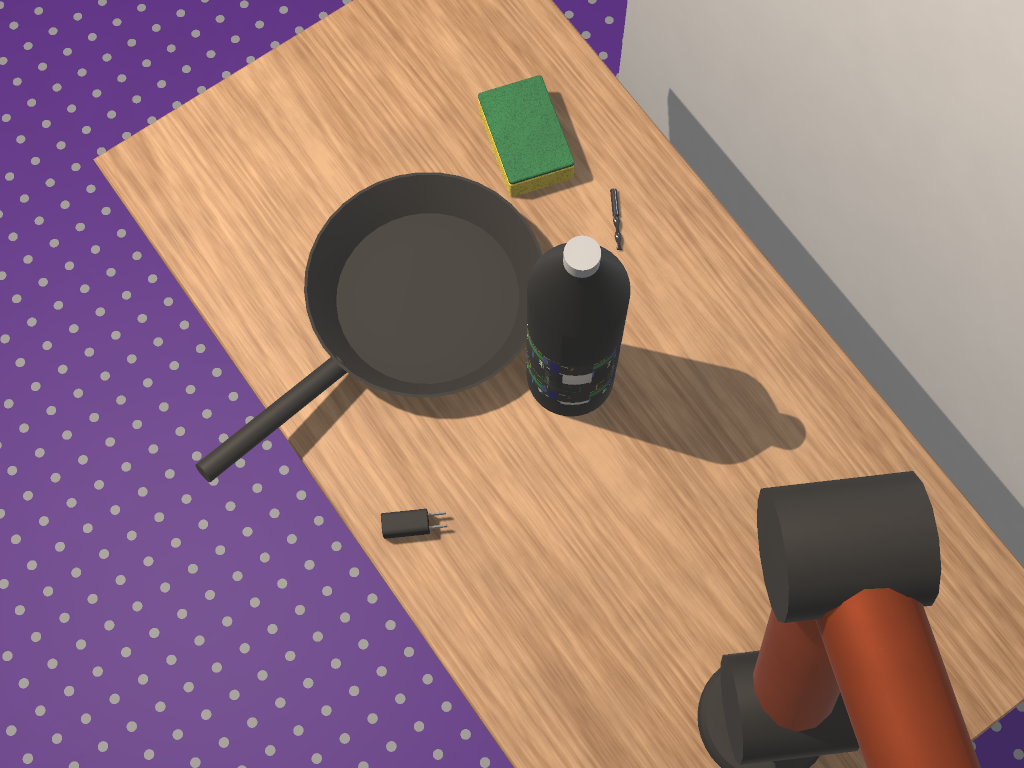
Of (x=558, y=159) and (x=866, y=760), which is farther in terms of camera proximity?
(x=558, y=159)

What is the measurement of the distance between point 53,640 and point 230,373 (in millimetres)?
499

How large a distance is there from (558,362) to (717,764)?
0.40 m

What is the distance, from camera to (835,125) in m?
1.74

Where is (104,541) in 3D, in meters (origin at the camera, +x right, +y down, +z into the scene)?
(-0.642, 0.248, 2.304)

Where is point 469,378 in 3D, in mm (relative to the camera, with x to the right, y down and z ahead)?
(-42, -5, 1443)

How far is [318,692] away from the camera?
2.23 metres

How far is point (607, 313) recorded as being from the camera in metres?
1.22

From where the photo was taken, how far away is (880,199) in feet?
5.75

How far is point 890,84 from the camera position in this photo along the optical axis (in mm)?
1579

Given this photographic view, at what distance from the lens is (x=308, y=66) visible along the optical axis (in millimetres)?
1574

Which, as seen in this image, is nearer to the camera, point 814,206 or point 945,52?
point 945,52

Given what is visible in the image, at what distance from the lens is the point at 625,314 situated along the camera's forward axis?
1253 mm

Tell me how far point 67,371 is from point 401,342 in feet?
3.63

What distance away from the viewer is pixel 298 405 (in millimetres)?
1405

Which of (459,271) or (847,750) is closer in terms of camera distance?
(847,750)

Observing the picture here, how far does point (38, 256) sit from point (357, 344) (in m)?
1.18
